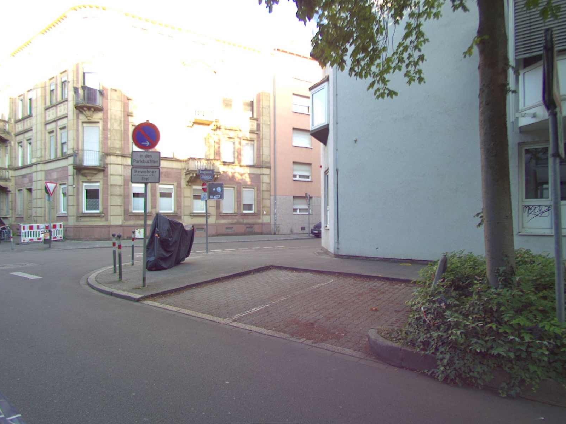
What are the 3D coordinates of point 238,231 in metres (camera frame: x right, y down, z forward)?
(-3.23, 1.40, 25.66)

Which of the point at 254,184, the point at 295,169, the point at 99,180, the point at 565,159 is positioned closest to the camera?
the point at 565,159

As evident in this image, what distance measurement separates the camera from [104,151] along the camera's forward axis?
2084cm

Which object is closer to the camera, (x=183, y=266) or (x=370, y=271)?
(x=370, y=271)

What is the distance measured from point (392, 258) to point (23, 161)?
89.9ft

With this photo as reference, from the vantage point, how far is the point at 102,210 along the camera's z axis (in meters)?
20.7

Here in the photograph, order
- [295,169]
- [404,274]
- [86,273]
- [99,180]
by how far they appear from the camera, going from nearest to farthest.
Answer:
1. [404,274]
2. [86,273]
3. [99,180]
4. [295,169]

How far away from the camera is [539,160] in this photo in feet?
38.2

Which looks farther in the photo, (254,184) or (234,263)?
(254,184)

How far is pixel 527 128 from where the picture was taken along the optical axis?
8.43 meters

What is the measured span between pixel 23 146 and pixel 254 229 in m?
18.3

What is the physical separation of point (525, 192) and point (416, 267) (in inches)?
118

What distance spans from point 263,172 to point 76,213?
12.9 metres

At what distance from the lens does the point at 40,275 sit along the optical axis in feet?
28.8

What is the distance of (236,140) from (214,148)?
1963 mm

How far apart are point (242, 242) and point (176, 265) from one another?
12580mm

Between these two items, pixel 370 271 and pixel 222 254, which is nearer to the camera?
pixel 370 271

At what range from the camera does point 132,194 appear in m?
21.9

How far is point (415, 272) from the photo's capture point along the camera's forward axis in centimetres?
851

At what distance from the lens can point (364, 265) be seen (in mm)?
9876

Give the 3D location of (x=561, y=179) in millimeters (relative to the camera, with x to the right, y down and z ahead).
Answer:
(2531, -286, 3344)

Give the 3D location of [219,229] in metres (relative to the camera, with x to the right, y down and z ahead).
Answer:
(-4.50, 1.20, 24.82)

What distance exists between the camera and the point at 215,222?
24678 millimetres
